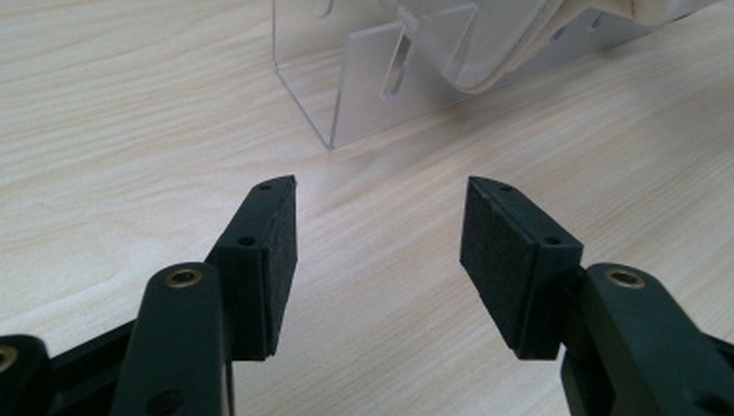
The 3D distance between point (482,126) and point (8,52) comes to 25.2 cm.
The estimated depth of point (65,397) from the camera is 6.0 cm.
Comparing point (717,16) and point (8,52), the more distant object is point (717,16).
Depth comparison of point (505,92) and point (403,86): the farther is point (505,92).
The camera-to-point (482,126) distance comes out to 23.6 cm.
